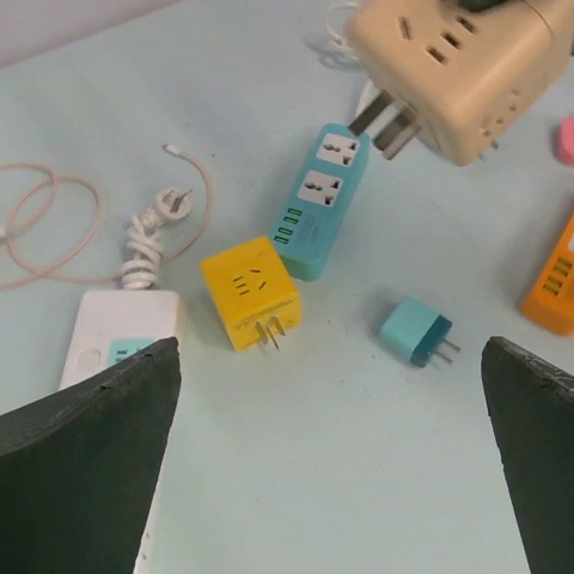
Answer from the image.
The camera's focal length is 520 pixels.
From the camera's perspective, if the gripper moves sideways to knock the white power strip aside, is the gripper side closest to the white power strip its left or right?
left
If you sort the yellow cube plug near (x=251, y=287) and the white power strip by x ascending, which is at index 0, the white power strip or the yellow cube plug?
the white power strip
